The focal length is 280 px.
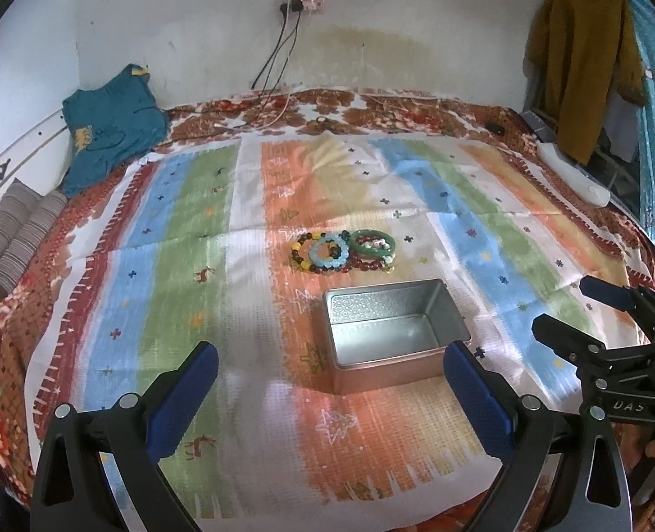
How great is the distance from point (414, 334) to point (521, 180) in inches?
28.85

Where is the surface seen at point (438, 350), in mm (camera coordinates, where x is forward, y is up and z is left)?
(239, -80, -105)

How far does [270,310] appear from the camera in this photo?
1.092 feet

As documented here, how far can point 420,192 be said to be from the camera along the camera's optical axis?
55.1cm

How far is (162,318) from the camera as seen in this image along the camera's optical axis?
1.024ft

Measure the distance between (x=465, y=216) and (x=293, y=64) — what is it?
869 mm

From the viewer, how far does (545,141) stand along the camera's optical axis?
87.2cm

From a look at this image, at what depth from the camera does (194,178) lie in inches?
22.09

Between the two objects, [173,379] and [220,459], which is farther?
[220,459]

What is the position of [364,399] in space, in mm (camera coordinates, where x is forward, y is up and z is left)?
(263, -139, -38)

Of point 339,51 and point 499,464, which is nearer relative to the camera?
point 499,464

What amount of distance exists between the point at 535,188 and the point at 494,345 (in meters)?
0.678

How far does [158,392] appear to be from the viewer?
7.1 cm

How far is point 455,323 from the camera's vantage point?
0.267m

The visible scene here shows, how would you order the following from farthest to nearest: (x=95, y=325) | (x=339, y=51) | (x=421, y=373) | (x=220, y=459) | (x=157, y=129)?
(x=339, y=51)
(x=157, y=129)
(x=95, y=325)
(x=421, y=373)
(x=220, y=459)

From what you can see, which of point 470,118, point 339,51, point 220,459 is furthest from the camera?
point 470,118

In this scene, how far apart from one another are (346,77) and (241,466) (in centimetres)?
119.7

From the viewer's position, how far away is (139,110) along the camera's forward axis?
2.296 feet

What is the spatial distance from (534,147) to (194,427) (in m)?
1.407

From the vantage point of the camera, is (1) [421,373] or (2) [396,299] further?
(2) [396,299]

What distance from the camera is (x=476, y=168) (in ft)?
2.284

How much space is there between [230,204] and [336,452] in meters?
0.441

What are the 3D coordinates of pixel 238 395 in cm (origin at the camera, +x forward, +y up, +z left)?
(25.3, -13.3, 9.2)
